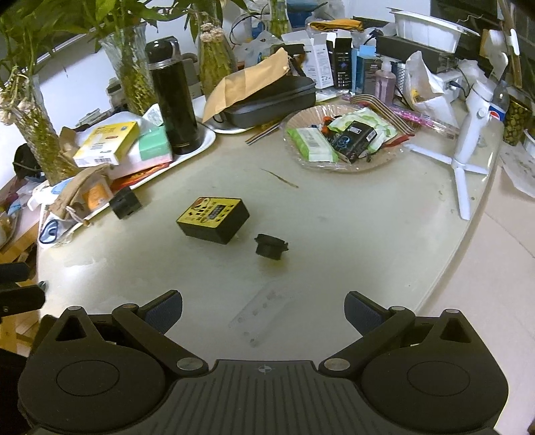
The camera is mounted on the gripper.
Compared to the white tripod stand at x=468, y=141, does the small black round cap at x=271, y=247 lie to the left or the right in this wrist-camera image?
Left
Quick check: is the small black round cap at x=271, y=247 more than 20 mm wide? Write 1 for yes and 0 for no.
1
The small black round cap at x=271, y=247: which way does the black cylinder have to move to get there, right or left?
Right
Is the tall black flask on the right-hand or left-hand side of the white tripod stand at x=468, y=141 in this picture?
Left
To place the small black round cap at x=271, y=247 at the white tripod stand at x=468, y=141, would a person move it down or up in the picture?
Up
